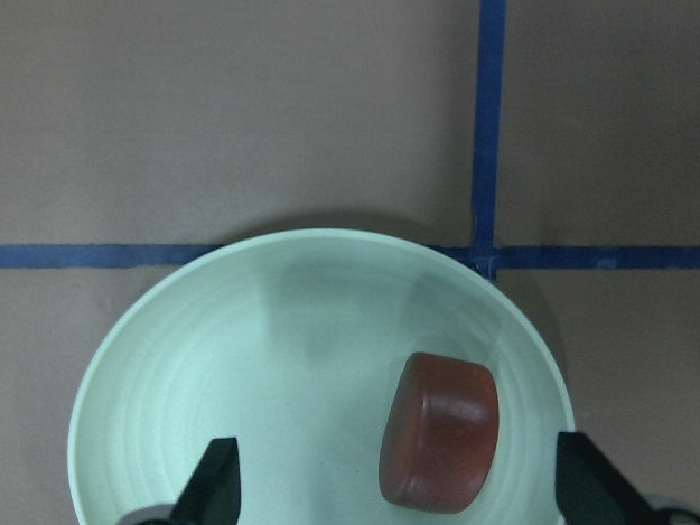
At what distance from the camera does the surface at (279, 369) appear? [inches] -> 8.6 in
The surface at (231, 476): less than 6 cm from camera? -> no
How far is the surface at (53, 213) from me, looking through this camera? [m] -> 0.209 m
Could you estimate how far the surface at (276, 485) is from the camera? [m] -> 0.227 m
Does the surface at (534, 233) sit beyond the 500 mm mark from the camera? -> no
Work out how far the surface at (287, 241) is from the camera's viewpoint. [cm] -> 18.6 cm
